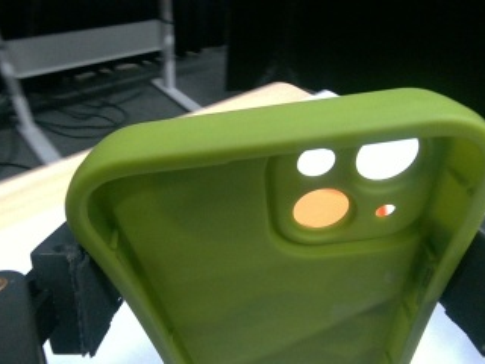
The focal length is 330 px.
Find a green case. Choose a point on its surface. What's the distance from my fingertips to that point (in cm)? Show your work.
Where the fingertips would meet: at (270, 203), depth: about 11.4 cm
Green case: at (250, 287), depth: about 8.7 cm
Ahead = object depth - fingertip depth = 8.7 - 11.4 = -2.7 cm
Right of the fingertips: about -0.7 cm
Down from the fingertips: about 2.0 cm
Distance = sqrt(ahead^2 + right^2 + down^2) = sqrt((-2.7)^2 + (-0.7)^2 + 2.0^2) = 3.4 cm
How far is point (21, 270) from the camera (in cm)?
27.3
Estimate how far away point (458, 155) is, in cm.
6.6
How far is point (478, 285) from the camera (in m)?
0.072
